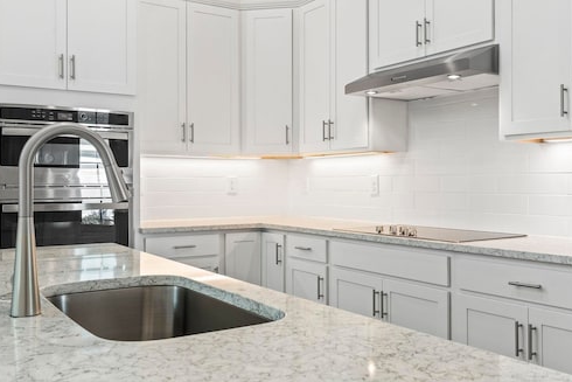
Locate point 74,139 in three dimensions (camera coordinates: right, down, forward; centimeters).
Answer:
(-123, -30, 360)

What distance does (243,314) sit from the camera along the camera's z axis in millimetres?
1445

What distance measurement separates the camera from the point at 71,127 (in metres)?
1.25

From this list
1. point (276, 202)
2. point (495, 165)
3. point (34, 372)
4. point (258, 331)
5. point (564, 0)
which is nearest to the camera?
point (34, 372)

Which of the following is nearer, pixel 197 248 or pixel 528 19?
pixel 528 19

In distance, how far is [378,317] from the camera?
317 centimetres

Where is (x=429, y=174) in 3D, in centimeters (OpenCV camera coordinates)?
(87, -10, 370)

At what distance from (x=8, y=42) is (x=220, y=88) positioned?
1401 millimetres

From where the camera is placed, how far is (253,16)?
4.43 meters

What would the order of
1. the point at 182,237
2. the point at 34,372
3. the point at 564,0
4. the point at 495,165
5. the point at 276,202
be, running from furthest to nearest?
the point at 276,202, the point at 182,237, the point at 495,165, the point at 564,0, the point at 34,372

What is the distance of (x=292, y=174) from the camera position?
16.2 ft

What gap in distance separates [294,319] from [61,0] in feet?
9.78

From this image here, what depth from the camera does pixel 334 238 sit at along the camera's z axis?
11.4ft

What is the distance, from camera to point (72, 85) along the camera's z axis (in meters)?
3.58

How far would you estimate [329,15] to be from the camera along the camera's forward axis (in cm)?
406

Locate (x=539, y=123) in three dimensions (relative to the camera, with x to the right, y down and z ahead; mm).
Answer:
(1120, -299, 2671)

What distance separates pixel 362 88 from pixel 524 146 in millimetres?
944

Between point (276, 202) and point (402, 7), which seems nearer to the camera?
point (402, 7)

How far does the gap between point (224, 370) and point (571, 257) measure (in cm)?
175

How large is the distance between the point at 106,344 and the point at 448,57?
99.0 inches

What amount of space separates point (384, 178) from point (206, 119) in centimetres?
129

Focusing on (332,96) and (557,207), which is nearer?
(557,207)

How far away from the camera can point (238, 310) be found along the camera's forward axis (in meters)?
1.47
